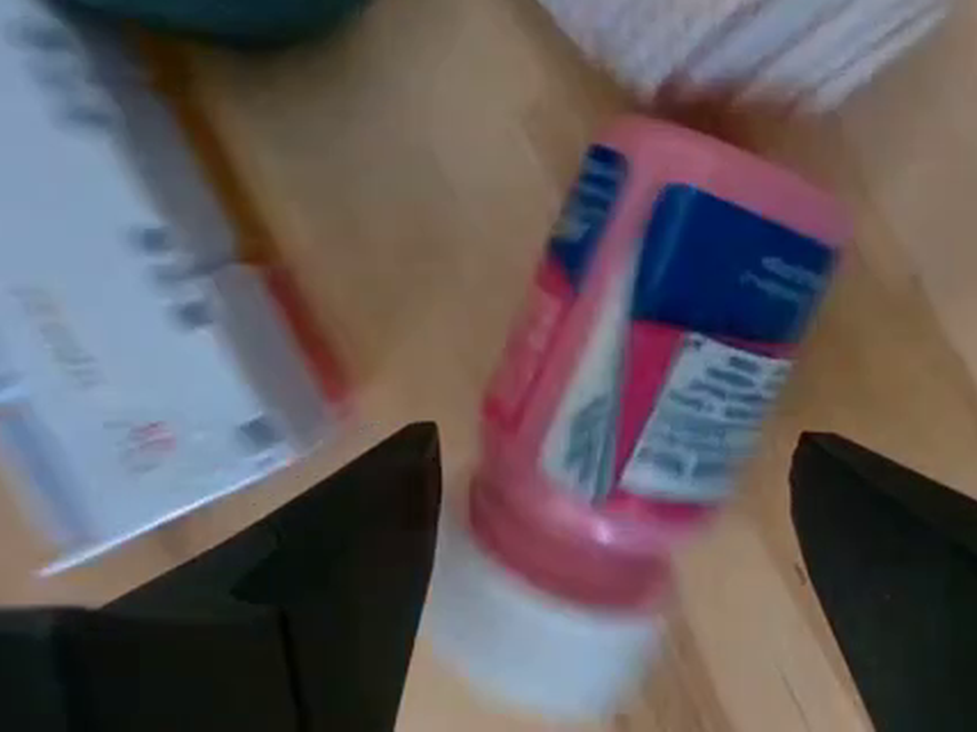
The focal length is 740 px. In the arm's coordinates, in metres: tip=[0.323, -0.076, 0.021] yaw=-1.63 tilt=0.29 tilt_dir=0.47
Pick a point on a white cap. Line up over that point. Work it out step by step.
White cap: at (543, 637)
Spot straight below the gripper: (617, 457)
Error right in the picture ≈ -0.010 m
Error up in the picture ≈ -0.023 m
Picture right, in the arm's axes = (cos(yaw), sin(yaw)) = (cos(-1.63), sin(-1.63)) = (-0.059, -0.998)
Picture up, in the arm's axes = (-sin(yaw), cos(yaw)) = (0.998, -0.059)
Move = error right · picture right + error up · picture up = -0.010 · (-0.059, -0.998) + (-0.023) · (0.998, -0.059) = (-0.022, 0.011) m
New position = tip + move = (0.323, -0.076) + (-0.022, 0.011) = (0.301, -0.065) m
Length of the move = √((-0.022)² + 0.011²) = 0.025 m
Already lined up (within 0.02 m)? 0.025 ≥ 0.02, so no
